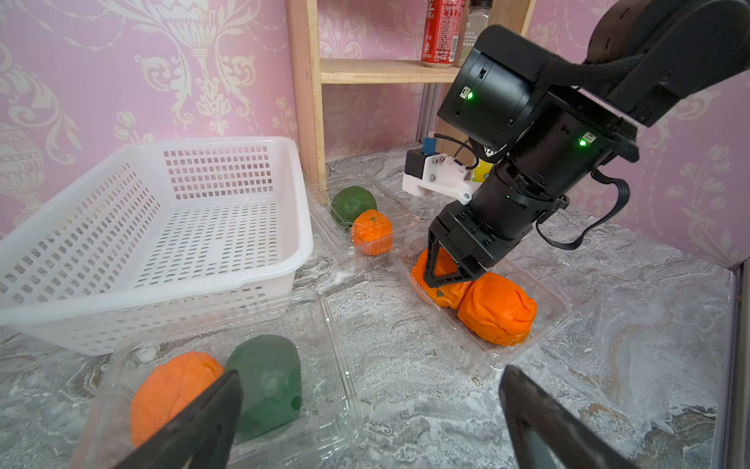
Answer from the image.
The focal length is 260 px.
- L/R offset to the green fruit located at (352, 201): Left 30 mm.
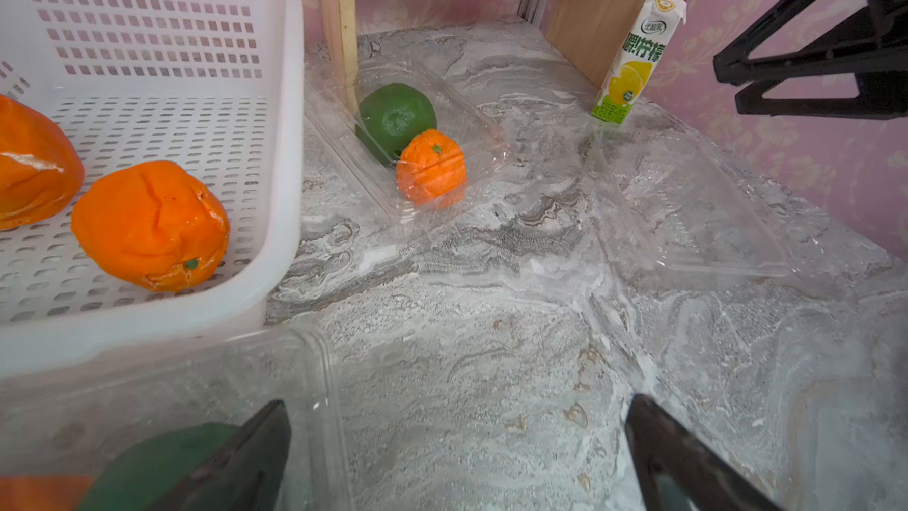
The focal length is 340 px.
- L/R offset to the basket located at (153, 51): Left 297 mm.
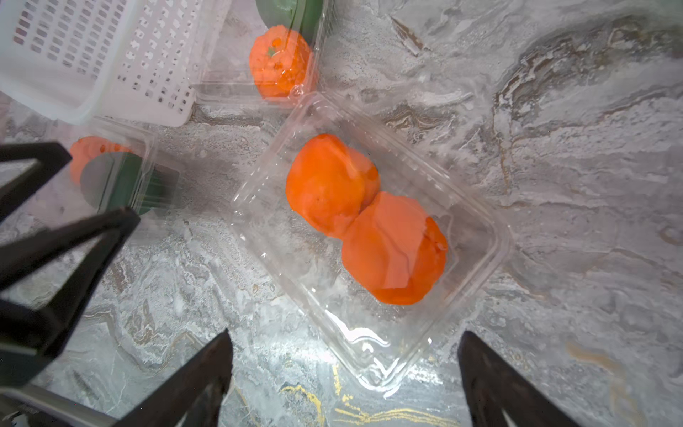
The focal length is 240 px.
- L/R offset to the green fruit located at (295, 14): Left 44 mm.
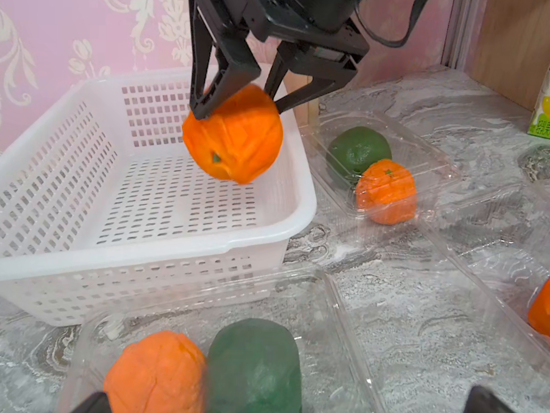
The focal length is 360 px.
- L/R offset to the basket located at (93, 217): Left 223 mm.
